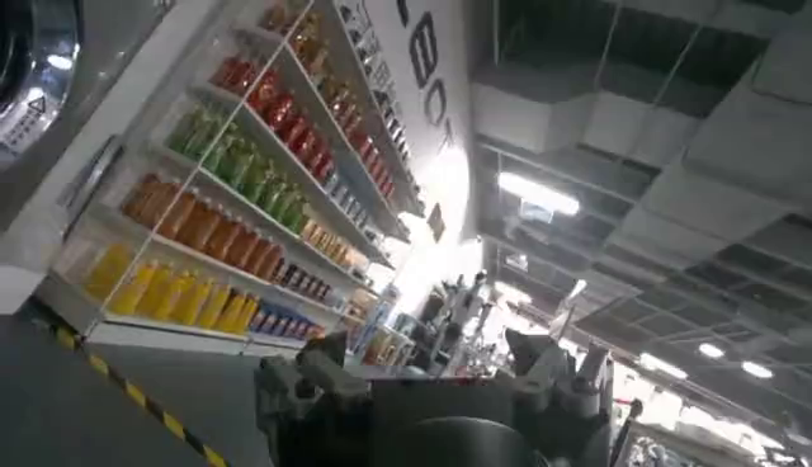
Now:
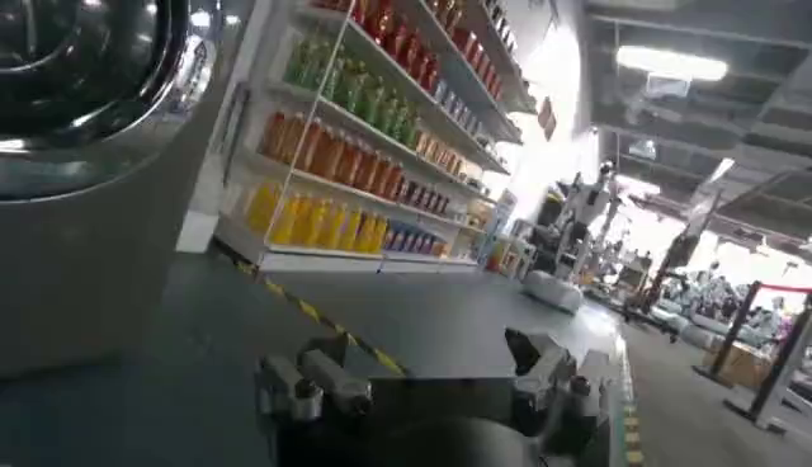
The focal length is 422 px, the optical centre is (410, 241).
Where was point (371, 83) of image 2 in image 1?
[260, 163]
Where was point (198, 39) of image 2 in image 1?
[38, 93]
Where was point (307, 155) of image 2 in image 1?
[176, 222]
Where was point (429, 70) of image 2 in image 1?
[322, 162]
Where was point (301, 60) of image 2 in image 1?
[189, 128]
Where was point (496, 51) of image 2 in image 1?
[391, 157]
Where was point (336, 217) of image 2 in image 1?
[199, 291]
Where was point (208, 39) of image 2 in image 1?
[52, 96]
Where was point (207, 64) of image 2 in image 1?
[44, 118]
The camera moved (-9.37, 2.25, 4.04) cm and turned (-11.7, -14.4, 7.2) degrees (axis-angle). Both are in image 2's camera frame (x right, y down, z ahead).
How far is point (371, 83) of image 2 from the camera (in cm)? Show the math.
In image 1: (260, 163)
Lens distortion: small
With the camera's turn undone = (260, 163) rotated by (11.7, 14.4, -7.2) degrees = (353, 90)
Parallax in x = 353 - 371 = -18 px
Pixels from centre = 353 - 410 = -57 px
Depth = (focal length * move right - pixels from centre * move ahead) / parallax = (422 * (-9.37) - (-57) * 4.04) / (-18) = (-3954.14 - (-230.28)) / (-18) = -3723.86 / (-18) = 206.9 cm
